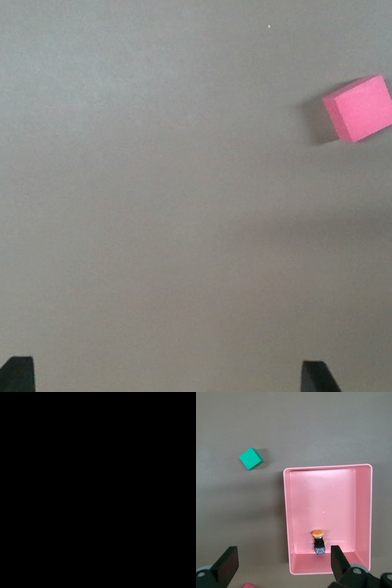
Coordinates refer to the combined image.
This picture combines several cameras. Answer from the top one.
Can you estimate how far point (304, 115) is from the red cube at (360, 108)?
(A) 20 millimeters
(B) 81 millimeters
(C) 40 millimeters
B
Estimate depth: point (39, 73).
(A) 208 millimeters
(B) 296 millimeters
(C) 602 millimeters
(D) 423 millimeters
C
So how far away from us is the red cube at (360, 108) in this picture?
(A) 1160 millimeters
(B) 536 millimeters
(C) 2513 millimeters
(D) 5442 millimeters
B
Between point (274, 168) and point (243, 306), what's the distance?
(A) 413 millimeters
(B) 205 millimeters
B
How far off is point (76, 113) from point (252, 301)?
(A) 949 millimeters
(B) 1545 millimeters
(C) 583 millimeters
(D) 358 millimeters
D
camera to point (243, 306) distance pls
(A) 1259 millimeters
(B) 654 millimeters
B
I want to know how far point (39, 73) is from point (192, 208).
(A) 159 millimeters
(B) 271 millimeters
B
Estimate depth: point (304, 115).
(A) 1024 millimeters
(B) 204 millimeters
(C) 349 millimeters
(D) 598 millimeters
D
